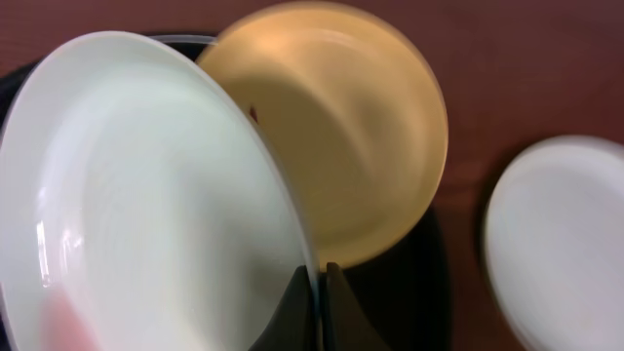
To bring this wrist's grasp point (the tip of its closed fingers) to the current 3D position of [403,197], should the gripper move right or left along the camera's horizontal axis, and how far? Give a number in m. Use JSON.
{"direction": "right", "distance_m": 0.070}

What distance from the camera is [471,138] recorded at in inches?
10.70

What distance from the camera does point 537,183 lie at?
0.849 feet

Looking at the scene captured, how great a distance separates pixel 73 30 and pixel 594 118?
46.9 cm

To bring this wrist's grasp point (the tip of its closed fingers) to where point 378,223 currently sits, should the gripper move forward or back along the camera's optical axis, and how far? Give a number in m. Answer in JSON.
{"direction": "forward", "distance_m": 0.137}

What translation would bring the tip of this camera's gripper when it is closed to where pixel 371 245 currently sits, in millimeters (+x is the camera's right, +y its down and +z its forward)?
(44, 15, 128)

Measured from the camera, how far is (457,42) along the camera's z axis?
0.304 m

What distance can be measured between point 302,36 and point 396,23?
109mm

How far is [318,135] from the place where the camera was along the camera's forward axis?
251 millimetres

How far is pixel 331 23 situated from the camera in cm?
24.5

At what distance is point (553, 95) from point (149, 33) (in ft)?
1.218

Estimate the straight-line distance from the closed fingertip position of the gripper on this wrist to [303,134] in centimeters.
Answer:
16.8

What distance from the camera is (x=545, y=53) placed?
0.313 m

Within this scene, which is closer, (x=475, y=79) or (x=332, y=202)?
(x=332, y=202)

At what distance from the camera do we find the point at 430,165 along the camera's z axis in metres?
0.235

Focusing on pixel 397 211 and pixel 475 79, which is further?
pixel 475 79

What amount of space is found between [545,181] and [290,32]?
24.2 centimetres

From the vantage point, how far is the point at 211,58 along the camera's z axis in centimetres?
23.4

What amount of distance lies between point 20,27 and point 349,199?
298mm

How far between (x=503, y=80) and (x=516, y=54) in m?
0.038

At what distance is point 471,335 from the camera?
0.220m

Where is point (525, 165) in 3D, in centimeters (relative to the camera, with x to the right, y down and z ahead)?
(18.0, -0.7, 26.2)

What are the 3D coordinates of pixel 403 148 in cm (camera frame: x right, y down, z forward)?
(7.2, -2.0, 24.4)

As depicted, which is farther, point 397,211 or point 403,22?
point 403,22

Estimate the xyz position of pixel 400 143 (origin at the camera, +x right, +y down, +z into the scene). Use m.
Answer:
(0.071, -0.024, 0.245)
